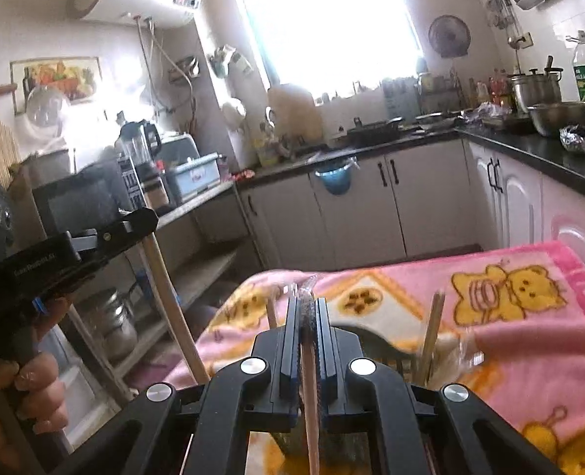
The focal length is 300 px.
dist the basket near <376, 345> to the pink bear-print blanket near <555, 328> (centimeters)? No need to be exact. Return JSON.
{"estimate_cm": 28}

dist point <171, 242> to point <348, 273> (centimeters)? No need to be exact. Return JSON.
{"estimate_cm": 129}

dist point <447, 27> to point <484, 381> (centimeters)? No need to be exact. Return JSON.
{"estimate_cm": 202}

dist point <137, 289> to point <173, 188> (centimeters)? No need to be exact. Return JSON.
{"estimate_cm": 53}

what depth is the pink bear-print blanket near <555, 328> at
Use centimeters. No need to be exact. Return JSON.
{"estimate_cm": 28}

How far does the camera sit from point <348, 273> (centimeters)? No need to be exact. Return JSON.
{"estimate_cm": 69}

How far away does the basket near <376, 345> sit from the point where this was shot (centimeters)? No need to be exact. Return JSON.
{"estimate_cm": 26}

